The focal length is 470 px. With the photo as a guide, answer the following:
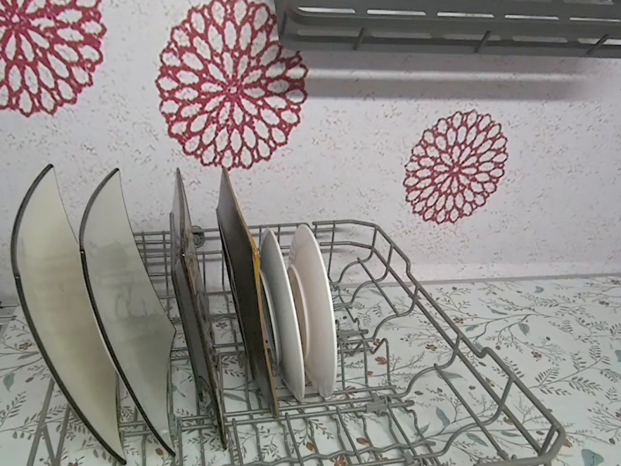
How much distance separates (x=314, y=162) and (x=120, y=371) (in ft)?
1.505

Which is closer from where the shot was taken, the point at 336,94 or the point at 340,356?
the point at 340,356

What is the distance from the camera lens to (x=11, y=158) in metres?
0.620

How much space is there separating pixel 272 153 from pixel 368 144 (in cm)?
14.9

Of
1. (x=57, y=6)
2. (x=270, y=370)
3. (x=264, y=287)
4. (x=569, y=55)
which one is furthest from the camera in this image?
(x=569, y=55)

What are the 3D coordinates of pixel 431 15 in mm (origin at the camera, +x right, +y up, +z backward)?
(135, 234, -616)

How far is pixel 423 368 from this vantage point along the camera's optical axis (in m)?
0.611

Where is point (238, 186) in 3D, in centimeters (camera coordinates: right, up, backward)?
(-11.7, 6.4, -72.5)

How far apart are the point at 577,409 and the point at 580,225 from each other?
1.400ft

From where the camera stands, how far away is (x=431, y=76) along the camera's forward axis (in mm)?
744

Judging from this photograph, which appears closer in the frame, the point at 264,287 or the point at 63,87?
the point at 264,287

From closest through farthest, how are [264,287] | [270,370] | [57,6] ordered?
1. [270,370]
2. [264,287]
3. [57,6]

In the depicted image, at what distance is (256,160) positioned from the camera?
2.350 feet

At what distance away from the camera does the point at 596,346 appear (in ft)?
2.287

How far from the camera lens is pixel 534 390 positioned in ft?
1.960

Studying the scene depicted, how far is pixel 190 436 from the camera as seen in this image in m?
0.463

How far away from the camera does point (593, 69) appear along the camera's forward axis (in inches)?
31.77

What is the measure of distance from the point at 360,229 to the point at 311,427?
378 mm

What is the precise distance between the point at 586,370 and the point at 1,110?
82.6 cm

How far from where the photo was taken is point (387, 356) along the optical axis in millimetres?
624

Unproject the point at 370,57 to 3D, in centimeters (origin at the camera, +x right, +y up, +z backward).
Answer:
(7.5, 22.4, -70.9)

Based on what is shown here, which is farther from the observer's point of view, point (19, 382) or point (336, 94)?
point (336, 94)

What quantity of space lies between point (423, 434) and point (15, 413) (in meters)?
0.444
